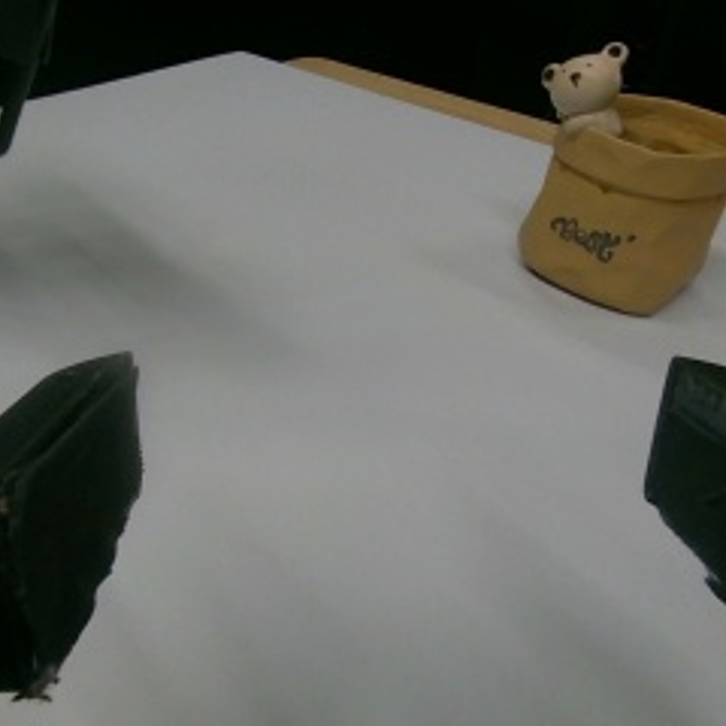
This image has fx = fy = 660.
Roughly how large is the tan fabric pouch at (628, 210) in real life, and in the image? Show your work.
Physical size ≈ 10.1 cm
Edge pixels: (593, 301), (671, 101)
Apparent size = √((671 - 593)² + (301 - 101)²) = 215 px
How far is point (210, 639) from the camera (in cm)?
18.3
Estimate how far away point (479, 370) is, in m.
0.273
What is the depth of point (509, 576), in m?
0.197
